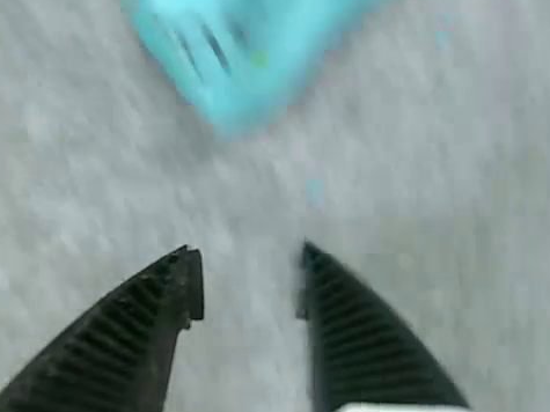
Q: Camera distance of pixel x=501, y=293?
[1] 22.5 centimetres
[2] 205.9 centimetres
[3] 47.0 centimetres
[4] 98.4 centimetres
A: 1
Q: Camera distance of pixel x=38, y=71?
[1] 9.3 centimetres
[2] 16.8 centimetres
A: 2
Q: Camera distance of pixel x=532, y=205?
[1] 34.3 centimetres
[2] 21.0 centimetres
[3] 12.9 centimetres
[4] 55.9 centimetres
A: 2
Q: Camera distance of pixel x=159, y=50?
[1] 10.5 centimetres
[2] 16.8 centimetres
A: 2
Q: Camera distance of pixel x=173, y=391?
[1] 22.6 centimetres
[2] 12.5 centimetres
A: 1
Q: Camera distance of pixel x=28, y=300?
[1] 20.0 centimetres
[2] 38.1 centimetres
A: 1
